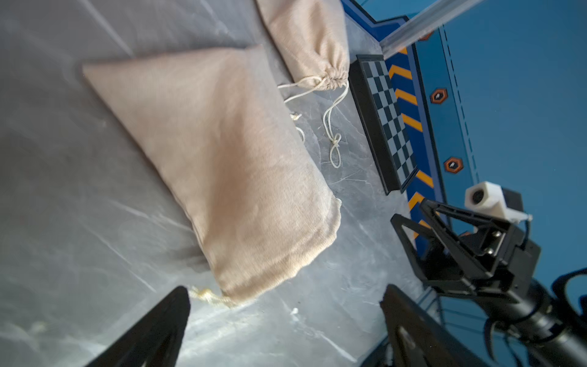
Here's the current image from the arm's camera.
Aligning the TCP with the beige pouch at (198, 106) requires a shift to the left.
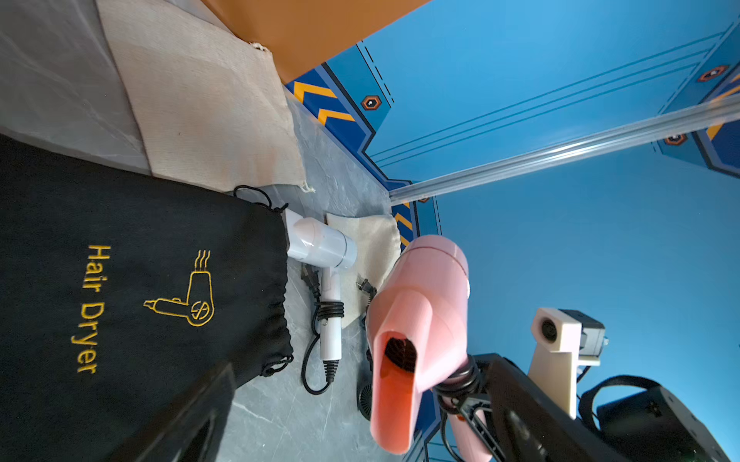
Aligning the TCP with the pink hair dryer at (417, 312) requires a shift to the right.
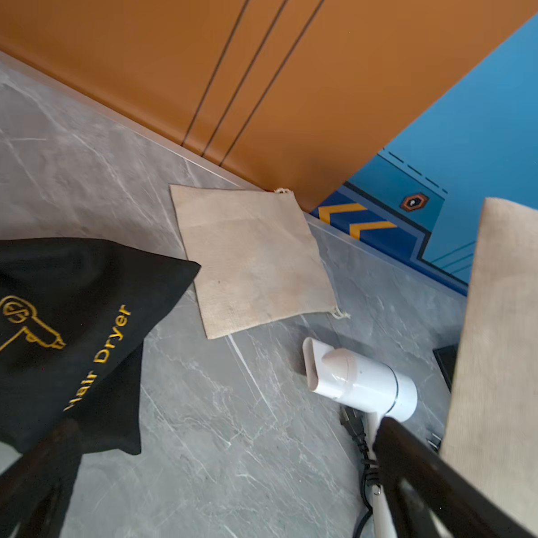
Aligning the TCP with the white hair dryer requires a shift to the right.
